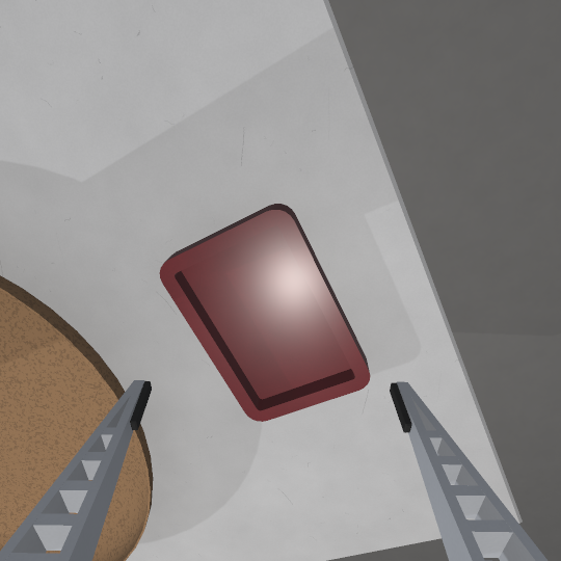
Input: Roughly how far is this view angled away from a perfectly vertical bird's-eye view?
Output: 23 deg.
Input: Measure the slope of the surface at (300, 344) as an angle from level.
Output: 0 deg.
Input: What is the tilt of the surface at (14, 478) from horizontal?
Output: 0 deg.
